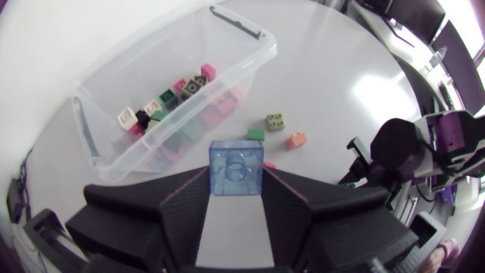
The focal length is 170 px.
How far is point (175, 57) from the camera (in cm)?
31.2
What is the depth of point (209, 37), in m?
0.31
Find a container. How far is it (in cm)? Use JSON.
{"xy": [250, 34], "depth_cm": 24.2}
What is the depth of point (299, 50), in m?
0.45
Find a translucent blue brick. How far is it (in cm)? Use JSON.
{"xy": [236, 168], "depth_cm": 9.2}
